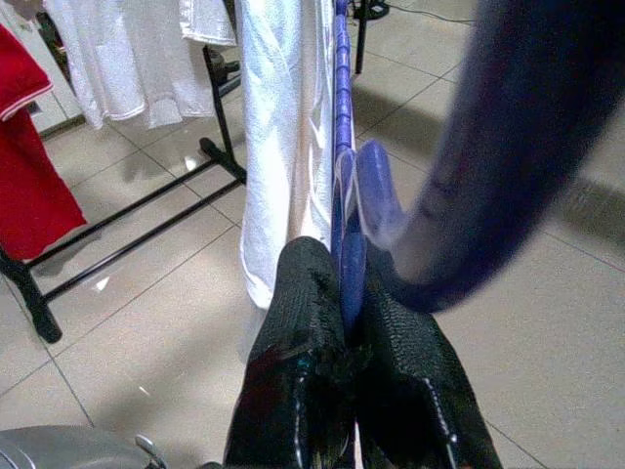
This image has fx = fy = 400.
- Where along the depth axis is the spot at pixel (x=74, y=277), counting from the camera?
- 1015mm
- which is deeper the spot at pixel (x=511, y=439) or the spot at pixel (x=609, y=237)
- the spot at pixel (x=609, y=237)
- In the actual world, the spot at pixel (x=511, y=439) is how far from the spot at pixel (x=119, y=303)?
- 880mm
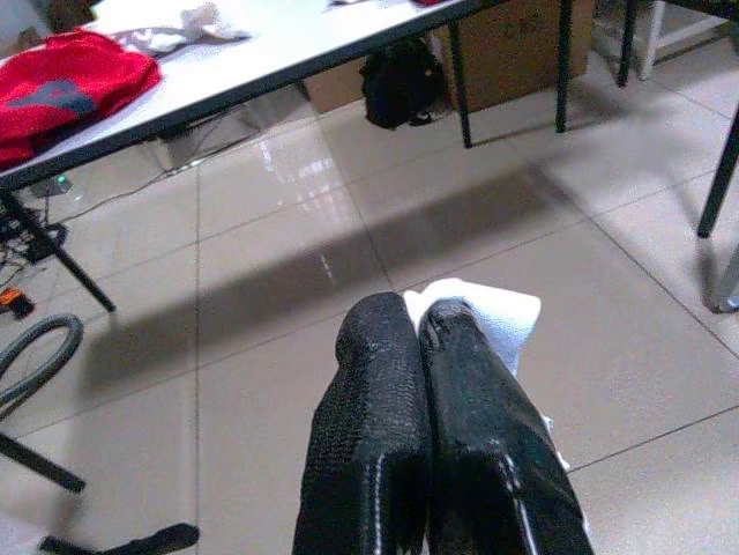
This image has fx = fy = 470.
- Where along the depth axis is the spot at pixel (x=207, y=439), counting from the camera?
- 1048mm
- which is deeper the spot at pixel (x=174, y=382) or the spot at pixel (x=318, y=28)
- the spot at pixel (x=174, y=382)
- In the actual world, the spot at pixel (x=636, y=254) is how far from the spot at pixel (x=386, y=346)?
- 1172mm
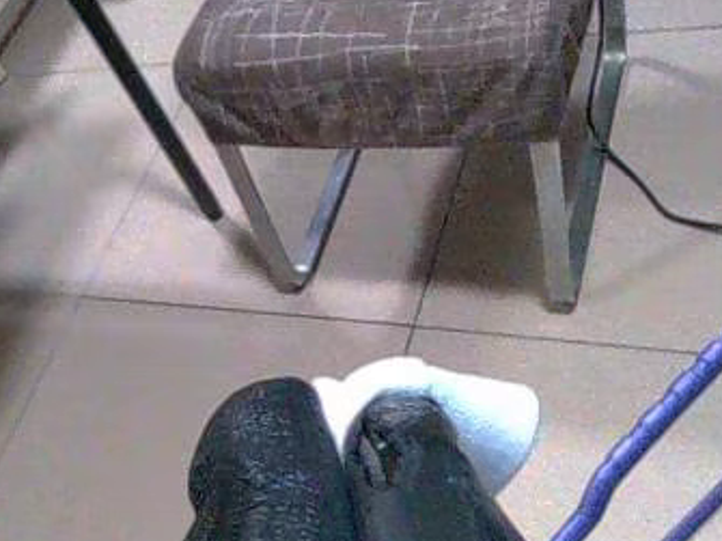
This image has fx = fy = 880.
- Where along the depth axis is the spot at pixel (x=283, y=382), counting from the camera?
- 91mm
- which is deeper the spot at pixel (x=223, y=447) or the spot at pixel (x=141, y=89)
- the spot at pixel (x=141, y=89)
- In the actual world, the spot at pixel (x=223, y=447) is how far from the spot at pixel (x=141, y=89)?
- 1146mm
